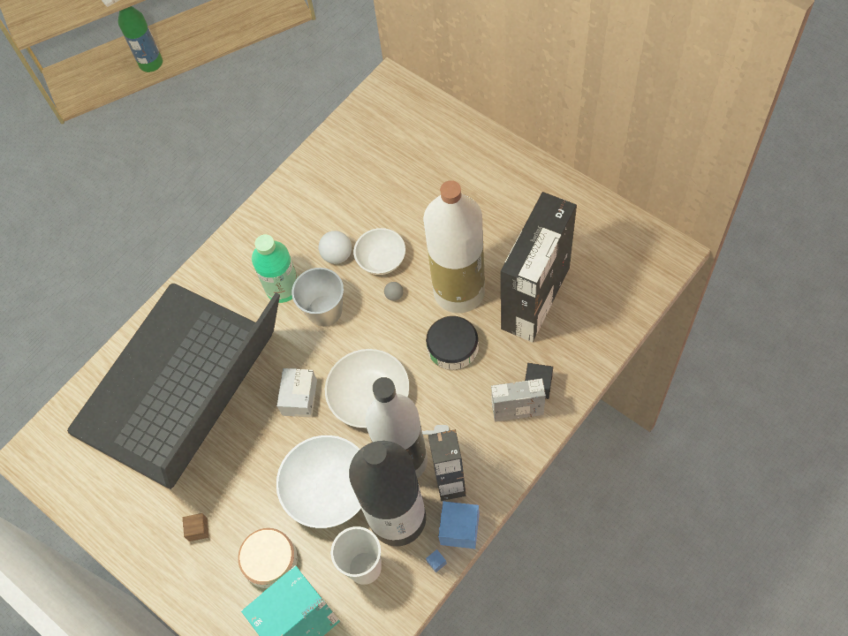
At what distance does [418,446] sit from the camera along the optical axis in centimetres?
151.5

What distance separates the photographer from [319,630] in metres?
1.483

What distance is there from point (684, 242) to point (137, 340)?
940 millimetres

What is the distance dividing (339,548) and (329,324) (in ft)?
1.324

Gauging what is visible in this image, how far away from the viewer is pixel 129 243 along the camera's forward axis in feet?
9.529

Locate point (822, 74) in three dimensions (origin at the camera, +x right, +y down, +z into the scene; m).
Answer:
(1.149, -0.701, 2.990)

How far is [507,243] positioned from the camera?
5.875 feet

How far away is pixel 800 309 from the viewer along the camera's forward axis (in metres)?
2.673

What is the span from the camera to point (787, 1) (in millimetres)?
1240

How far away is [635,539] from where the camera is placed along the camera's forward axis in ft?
8.023

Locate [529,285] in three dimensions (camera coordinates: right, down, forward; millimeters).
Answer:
(156, -48, 1534)

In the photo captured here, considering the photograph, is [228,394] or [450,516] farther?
[228,394]

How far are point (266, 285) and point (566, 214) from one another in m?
0.511

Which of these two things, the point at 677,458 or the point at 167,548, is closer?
the point at 167,548

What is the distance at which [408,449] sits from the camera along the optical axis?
4.883 ft

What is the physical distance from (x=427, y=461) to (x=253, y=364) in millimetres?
338

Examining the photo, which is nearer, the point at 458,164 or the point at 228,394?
the point at 228,394

